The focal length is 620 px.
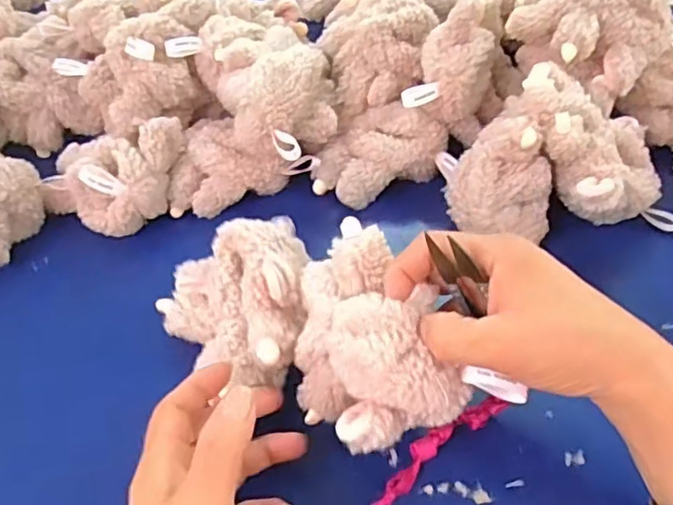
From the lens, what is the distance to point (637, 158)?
0.472 metres

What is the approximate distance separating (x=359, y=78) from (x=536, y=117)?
15.6 cm

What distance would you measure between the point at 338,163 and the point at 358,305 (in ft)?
0.697

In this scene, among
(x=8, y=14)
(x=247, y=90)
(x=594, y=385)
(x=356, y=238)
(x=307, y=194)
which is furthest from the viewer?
(x=8, y=14)

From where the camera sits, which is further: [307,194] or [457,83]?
[307,194]

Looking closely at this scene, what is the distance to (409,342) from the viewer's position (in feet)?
1.017

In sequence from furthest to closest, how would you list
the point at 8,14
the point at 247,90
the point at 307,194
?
the point at 8,14
the point at 307,194
the point at 247,90

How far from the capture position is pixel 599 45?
1.563 ft

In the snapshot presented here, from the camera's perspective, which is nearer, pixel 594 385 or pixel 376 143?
pixel 594 385

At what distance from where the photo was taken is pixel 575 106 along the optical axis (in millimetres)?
437

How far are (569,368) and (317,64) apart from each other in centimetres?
31.2

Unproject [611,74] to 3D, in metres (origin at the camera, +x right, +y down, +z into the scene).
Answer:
(0.209, -0.135, 0.469)

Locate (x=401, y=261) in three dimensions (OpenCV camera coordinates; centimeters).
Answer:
(3.4, 0.5, 32.3)

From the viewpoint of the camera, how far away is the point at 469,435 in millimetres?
372

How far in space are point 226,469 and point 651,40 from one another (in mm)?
436

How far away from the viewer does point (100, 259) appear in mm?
513

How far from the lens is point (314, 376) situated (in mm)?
354

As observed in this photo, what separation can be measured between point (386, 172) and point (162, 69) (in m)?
0.205

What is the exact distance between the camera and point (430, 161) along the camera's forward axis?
1.661ft

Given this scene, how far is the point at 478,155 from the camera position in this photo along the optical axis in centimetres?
46.0

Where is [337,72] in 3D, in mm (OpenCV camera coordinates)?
(1, -155, 531)

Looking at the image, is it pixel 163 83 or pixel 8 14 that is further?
pixel 8 14

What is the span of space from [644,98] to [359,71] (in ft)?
0.784
